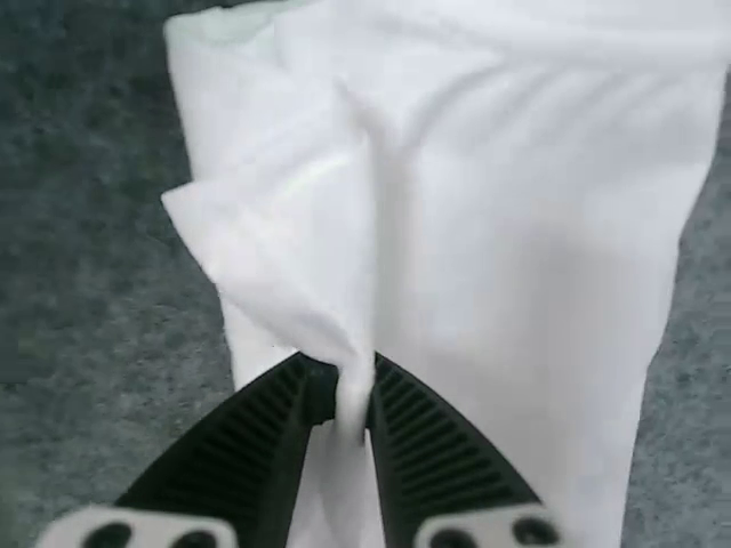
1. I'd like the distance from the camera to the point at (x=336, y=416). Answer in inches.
About 4.8 inches from the camera.
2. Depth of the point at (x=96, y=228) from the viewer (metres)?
It's about 0.133 metres away.
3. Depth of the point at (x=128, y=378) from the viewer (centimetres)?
Roughly 14.8 centimetres from the viewpoint.
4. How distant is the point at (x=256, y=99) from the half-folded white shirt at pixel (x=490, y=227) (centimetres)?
It's about 6.9 centimetres.
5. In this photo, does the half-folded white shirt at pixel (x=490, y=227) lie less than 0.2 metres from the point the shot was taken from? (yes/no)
yes
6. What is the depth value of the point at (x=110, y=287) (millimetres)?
I'd estimate 139 millimetres.
